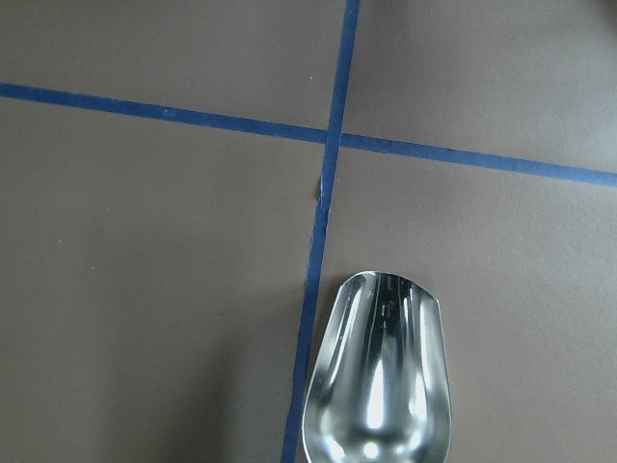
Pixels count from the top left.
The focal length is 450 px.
I need to know if the spot at pixel (273,367) is closer than 20 centimetres to the camera. Yes or no?
Answer:
no
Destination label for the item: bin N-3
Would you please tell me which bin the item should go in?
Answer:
The item should go in bin N-3.
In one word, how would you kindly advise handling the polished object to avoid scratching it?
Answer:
Gently
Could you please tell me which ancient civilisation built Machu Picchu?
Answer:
The Inca civilisation
How far off is the metal scoop located at (379,381) from whoever took this picture in centimetres? Leave out the unit.
Answer:
31.1
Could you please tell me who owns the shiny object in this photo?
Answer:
I can't tell who owns it from the photo.
From the metal scoop located at (379,381), how far is the spot at pixel (311,177) in centimetres? Leave out the unit.
Answer:
15.2
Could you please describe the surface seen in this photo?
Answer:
A grey-brown surface with blue lines
